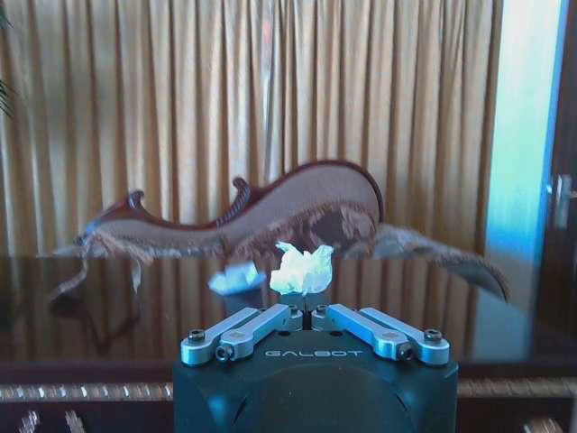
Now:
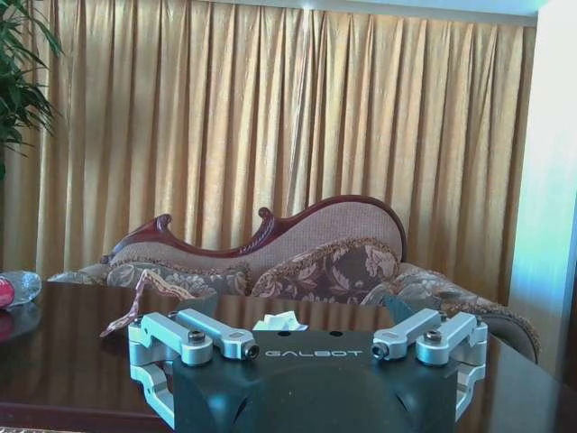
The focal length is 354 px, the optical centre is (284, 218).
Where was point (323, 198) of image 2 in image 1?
[299, 164]
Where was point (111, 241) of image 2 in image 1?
[84, 221]
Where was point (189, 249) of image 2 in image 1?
[165, 224]
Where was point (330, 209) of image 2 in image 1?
[306, 176]
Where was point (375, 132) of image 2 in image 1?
[348, 95]
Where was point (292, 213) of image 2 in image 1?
[269, 182]
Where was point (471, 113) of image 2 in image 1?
[444, 70]
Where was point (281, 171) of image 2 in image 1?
[255, 141]
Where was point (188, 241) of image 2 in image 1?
[165, 216]
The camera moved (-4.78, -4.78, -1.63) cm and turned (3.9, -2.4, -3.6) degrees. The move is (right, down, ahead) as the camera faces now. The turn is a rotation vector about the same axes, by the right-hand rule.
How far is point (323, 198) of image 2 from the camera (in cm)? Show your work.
Same point in image 1: (299, 164)
Lens distortion: small
With the camera's turn undone = (299, 164) rotated by (-3.9, 2.4, 3.6) degrees = (316, 190)
Parallax in y = 190 - 198 = -8 px, too small to triangulate
Estimated depth ~ 251.6 cm
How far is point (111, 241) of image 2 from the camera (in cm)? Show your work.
Same point in image 1: (84, 221)
Lens distortion: small
With the camera's turn undone = (84, 221) rotated by (-3.9, 2.4, 3.6) degrees = (102, 233)
Parallax in x = 102 - 111 = -9 px, too small to triangulate
Estimated depth ~ 253.6 cm
